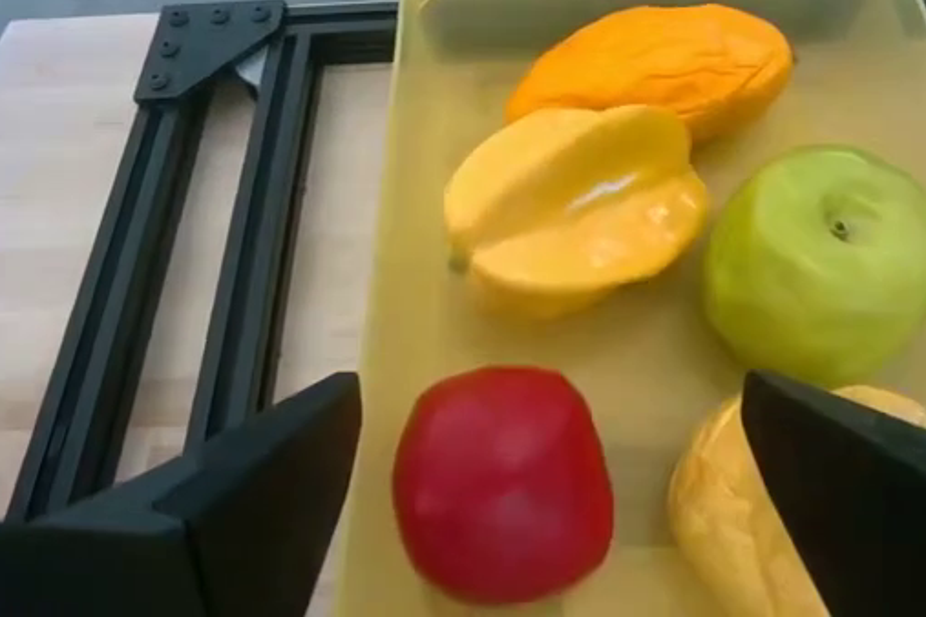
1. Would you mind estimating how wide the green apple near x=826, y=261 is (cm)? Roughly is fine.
about 7cm
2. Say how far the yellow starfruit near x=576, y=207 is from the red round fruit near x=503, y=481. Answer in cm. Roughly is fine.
about 9cm
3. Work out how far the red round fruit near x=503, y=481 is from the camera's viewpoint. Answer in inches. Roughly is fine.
about 6in
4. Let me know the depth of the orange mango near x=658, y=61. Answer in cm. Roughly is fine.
about 22cm
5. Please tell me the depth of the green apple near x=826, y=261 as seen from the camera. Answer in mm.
about 166mm
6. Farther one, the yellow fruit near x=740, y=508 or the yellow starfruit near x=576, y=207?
the yellow starfruit
